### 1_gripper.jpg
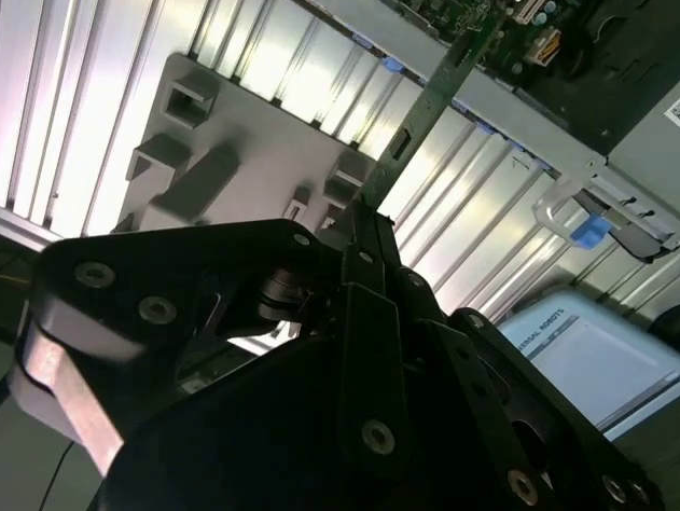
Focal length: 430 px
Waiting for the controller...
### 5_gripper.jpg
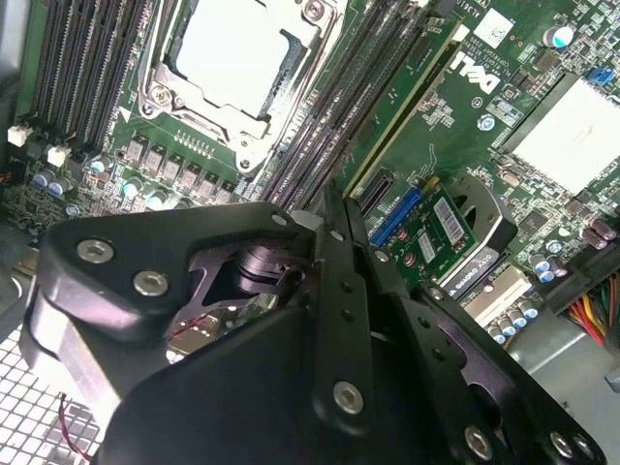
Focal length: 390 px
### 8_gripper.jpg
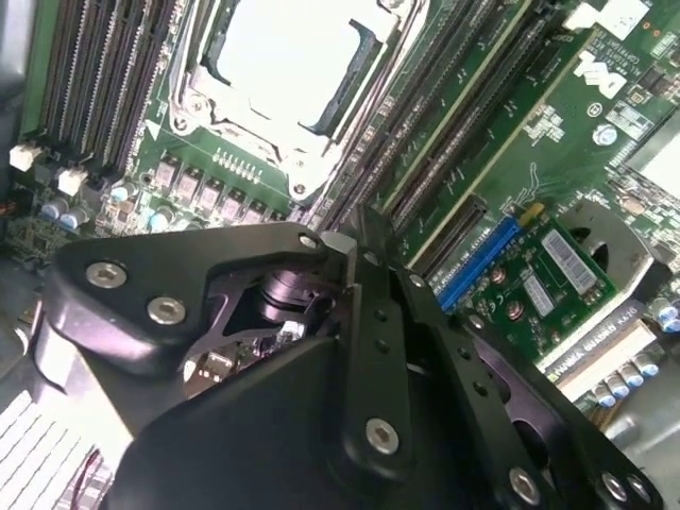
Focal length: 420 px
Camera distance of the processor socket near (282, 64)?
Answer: about 0.153 meters
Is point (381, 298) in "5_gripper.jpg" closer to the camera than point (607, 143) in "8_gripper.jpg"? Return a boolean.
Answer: true
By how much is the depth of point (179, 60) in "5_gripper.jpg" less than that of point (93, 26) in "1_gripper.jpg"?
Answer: 0.176 meters
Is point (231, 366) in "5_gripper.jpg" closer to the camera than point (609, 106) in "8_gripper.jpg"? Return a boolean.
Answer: true
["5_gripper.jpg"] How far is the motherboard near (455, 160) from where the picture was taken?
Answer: about 0.199 meters
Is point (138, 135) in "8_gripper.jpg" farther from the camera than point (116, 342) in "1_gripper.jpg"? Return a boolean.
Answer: true
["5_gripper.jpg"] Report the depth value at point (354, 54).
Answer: about 0.175 meters
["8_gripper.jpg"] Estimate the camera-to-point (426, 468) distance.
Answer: about 0.070 meters
